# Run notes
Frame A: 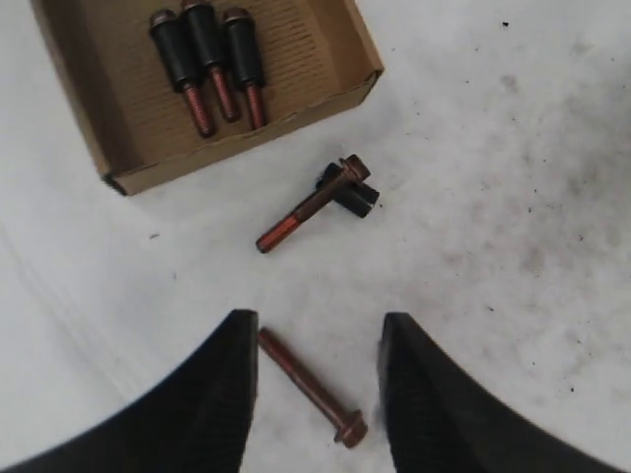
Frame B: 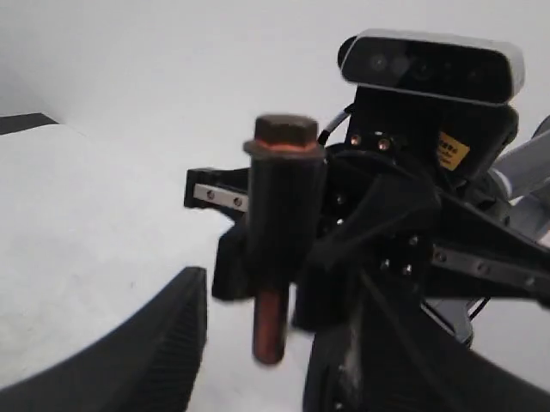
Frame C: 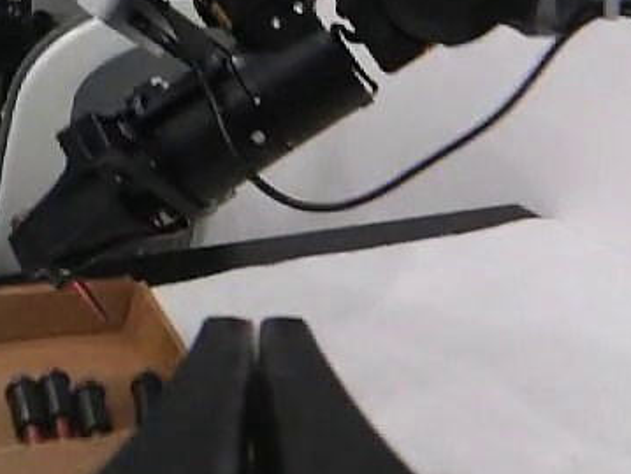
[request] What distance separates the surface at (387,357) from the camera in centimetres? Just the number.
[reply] 67.3
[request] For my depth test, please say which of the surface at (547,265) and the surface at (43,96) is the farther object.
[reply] surface at (547,265)
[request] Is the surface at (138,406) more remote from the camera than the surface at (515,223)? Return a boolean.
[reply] false
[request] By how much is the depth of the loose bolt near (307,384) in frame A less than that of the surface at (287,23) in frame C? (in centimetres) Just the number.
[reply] 14.4
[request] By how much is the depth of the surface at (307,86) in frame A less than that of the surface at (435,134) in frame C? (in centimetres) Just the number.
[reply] 82.1
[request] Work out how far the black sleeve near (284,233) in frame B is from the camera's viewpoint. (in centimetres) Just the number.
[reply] 10.9
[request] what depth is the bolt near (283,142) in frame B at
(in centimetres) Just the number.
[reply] 10.5
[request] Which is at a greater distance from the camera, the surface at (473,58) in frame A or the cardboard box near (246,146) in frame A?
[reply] surface at (473,58) in frame A
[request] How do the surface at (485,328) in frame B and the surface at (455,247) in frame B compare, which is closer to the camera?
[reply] surface at (455,247) in frame B
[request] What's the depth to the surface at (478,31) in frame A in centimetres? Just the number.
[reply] 31.5
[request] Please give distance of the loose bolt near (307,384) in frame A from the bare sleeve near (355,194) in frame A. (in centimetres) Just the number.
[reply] 10.3
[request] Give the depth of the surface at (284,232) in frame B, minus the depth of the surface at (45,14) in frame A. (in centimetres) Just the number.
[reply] -13.9
